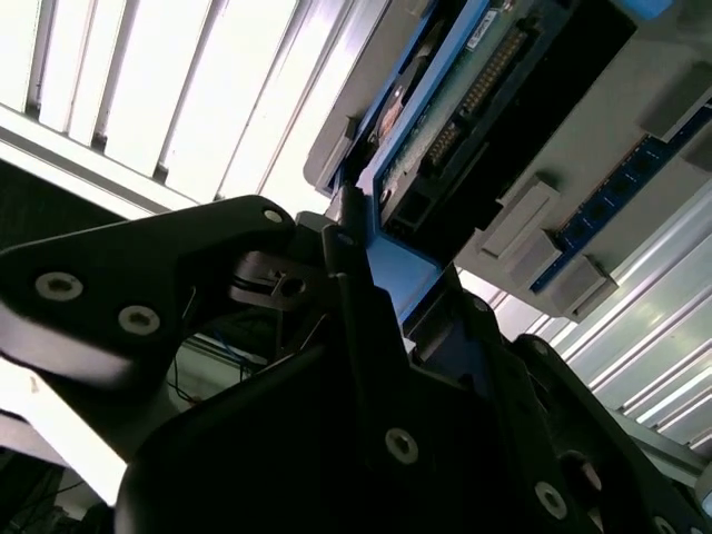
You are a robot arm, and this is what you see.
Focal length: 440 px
Question: Pick the nearer of the spot at x=518, y=61 and the spot at x=251, y=117. Tell me briefly.
Answer: Pretty sure it's the spot at x=518, y=61.

Question: Can you tell how far the spot at x=393, y=91 is from the camera in centimetres? Tell me briefly.
Answer: 20.2 cm or so.

Question: which of the spot at x=622, y=328 and the spot at x=651, y=45 does the camera see from farther away
Tell me briefly.
Answer: My answer is the spot at x=622, y=328.

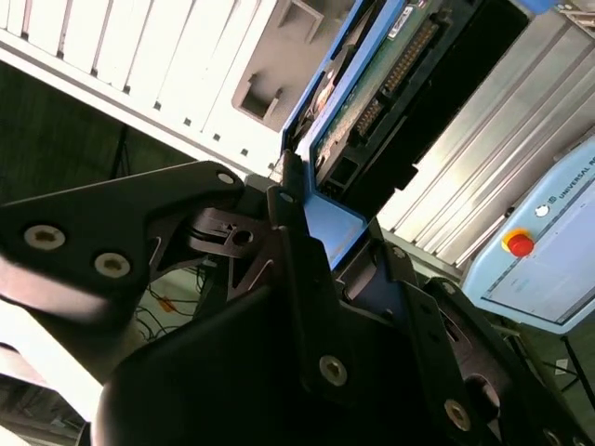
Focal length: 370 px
Question: Pick the nearer of the spot at x=132, y=238 and the spot at x=168, y=158. Tell me briefly.
Answer: Pretty sure it's the spot at x=132, y=238.

Question: Can you tell how far the spot at x=328, y=130 is from the camera in centimetres? Tell me briefly.
Answer: 15.2 cm or so.

Question: which of the spot at x=89, y=90 and the spot at x=87, y=361 does the camera see from farther away
Tell me briefly.
Answer: My answer is the spot at x=89, y=90.

